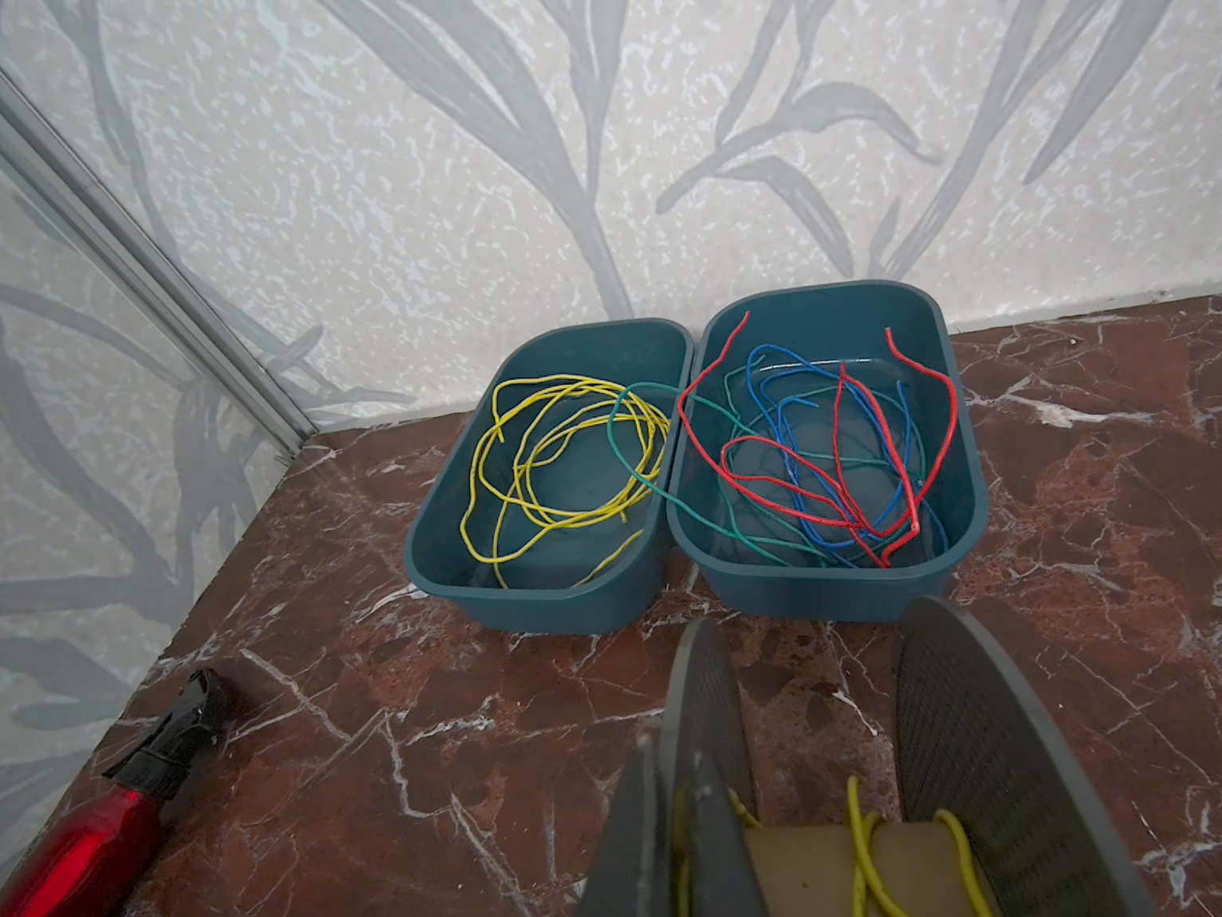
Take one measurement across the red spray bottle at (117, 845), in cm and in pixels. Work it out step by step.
Physical size ≈ 4.8 cm
Opposite edges: (72, 809), (143, 866)
Size in the image = √((143 - 72)² + (866 - 809)²) = 91 px
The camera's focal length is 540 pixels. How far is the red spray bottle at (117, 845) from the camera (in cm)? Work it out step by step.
Depth = focal length · physical size / size in the image = 540 · 4.8 / 91 = 28.5 cm
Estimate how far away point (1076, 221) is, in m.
0.42
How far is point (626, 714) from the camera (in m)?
0.30
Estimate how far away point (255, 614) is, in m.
0.42
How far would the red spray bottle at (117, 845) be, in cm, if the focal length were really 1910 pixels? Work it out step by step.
Depth = focal length · physical size / size in the image = 1910 · 4.8 / 91 = 100.7 cm
